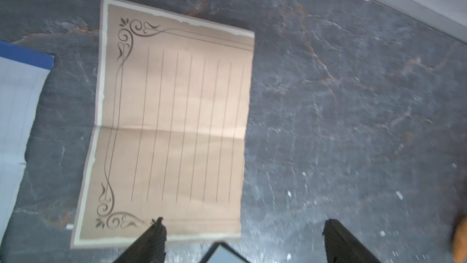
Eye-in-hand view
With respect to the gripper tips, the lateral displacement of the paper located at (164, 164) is 7 cm to the left.
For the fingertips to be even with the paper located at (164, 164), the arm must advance 8 cm.
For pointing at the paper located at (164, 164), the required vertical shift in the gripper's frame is down.
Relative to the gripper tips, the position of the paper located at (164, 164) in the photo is higher.
